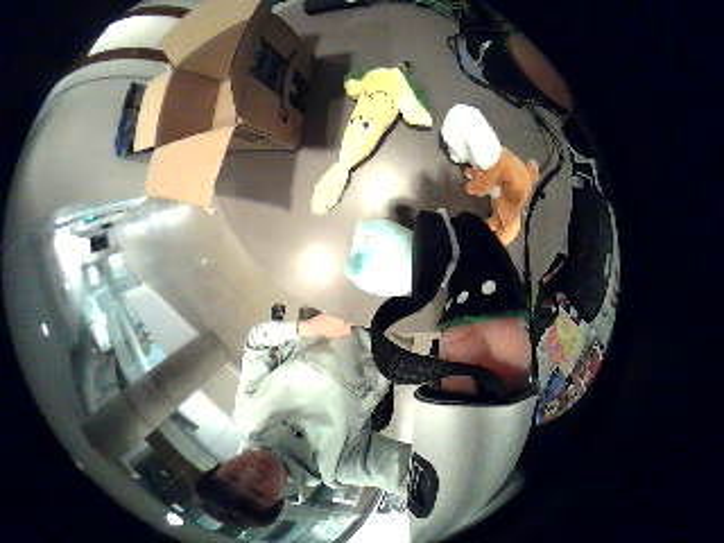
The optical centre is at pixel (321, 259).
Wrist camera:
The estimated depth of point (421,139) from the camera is 8.5 in.
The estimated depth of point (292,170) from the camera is 12.2 in.
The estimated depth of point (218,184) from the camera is 15.2 in.
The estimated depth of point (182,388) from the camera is 64.3 in.
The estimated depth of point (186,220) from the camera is 69.9 in.
